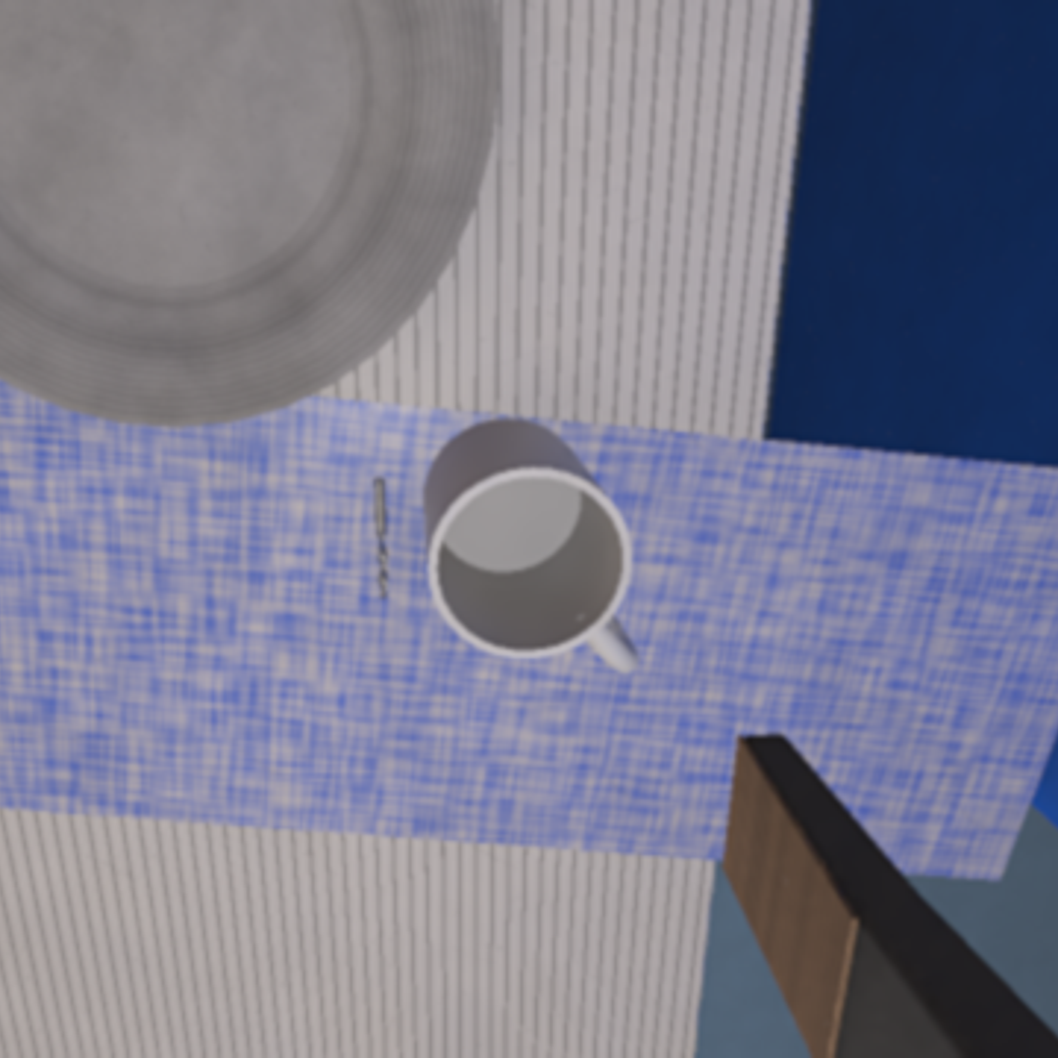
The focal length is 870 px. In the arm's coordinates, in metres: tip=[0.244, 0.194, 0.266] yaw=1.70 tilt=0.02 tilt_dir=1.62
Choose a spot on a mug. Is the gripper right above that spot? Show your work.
Mug: pixel (524, 545)
Where the gripper would land: (386, 405)
Offset right in the image ≈ 0.057 m
Offset up in the image ≈ -0.061 m
Image right, in the arm's axes = (cos(yaw), sin(yaw)) = (cos(1.70), sin(1.70)) = (-0.129, 0.992)
Image up, in the arm's axes = (-sin(yaw), cos(yaw)) = (-0.992, -0.129)
Move = offset right · image right + offset up · image up = 0.057 · (-0.129, 0.992) + (-0.061) · (-0.992, -0.129) = (0.053, 0.064) m
Goal = tip + move = (0.244, 0.194) + (0.053, 0.064) = (0.297, 0.258) m
Length of the move = √(0.053² + 0.064²) = 0.083 m
Lined up (within 0.02 m)? 0.083 ≥ 0.02, so no
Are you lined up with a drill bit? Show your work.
Drill bit: pixel (380, 533)
Where the gripper would land: (386, 405)
Offset right in the image ≈ -0.005 m
Offset up in the image ≈ -0.054 m
Image right, in the arm's axes = (cos(yaw), sin(yaw)) = (cos(1.70), sin(1.70)) = (-0.129, 0.992)
Image up, in the arm's axes = (-sin(yaw), cos(yaw)) = (-0.992, -0.129)
Move = offset right · image right + offset up · image up = -0.005 · (-0.129, 0.992) + (-0.054) · (-0.992, -0.129) = (0.054, 0.002) m
Goal = tip + move = (0.244, 0.194) + (0.054, 0.002) = (0.298, 0.196) m
Length of the move = √(0.054² + 0.002²) = 0.054 m
Lined up (within 0.02 m)? 0.054 ≥ 0.02, so no
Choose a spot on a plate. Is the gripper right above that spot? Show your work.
Plate: pixel (151, 180)
Where the gripper would land: (386, 405)
Offset right in the image ≈ -0.084 m
Offset up in the image ≈ 0.088 m
Image right, in the arm's axes = (cos(yaw), sin(yaw)) = (cos(1.70), sin(1.70)) = (-0.129, 0.992)
Image up, in the arm's axes = (-sin(yaw), cos(yaw)) = (-0.992, -0.129)
Move = offset right · image right + offset up · image up = -0.084 · (-0.129, 0.992) + 0.088 · (-0.992, -0.129) = (-0.076, -0.095) m
Goal = tip + move = (0.244, 0.194) + (-0.076, -0.095) = (0.168, 0.099) m
Length of the move = √((-0.076)² + (-0.095)²) = 0.122 m
Lined up (within 0.02 m)? 0.122 ≥ 0.02, so no
